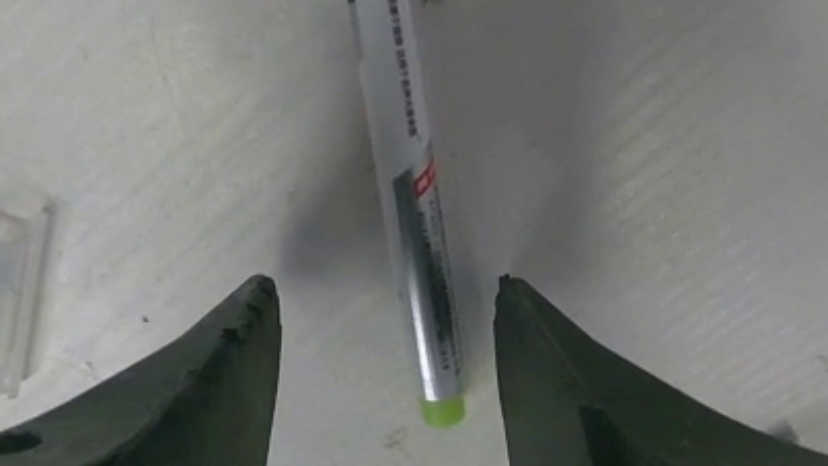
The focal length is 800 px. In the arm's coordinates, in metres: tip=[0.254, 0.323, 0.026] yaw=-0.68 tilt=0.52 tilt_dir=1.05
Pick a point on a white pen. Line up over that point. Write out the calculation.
White pen: pixel (381, 5)
Going straight down, the gripper lands at: (389, 283)
Gap right in the image ≈ -0.002 m
Gap up in the image ≈ 0.051 m
Image right, in the arm's axes = (cos(yaw), sin(yaw)) = (cos(-0.68), sin(-0.68)) = (0.778, -0.629)
Image up, in the arm's axes = (-sin(yaw), cos(yaw)) = (0.629, 0.778)
Move = gap right × image right + gap up × image up = -0.002 × (0.778, -0.629) + 0.051 × (0.629, 0.778) = (0.031, 0.041) m
New position = tip + move = (0.254, 0.323) + (0.031, 0.041) = (0.285, 0.364) m
Distance to move = √(0.031² + 0.041²) = 0.051 m
Already lined up (within 0.02 m)? 0.051 ≥ 0.02, so no
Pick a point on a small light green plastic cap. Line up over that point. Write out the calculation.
Small light green plastic cap: pixel (444, 415)
Going straight down, the gripper lands at: (389, 283)
Gap right in the image ≈ 0.011 m
Gap up in the image ≈ -0.030 m
Image right, in the arm's axes = (cos(yaw), sin(yaw)) = (cos(-0.68), sin(-0.68)) = (0.778, -0.629)
Image up, in the arm's axes = (-sin(yaw), cos(yaw)) = (0.629, 0.778)
Move = gap right × image right + gap up × image up = 0.011 × (0.778, -0.629) + (-0.030) × (0.629, 0.778) = (-0.010, -0.030) m
New position = tip + move = (0.254, 0.323) + (-0.010, -0.030) = (0.244, 0.293) m
Distance to move = √((-0.010)² + (-0.030)²) = 0.032 m
Already lined up (within 0.02 m)? 0.032 ≥ 0.02, so no
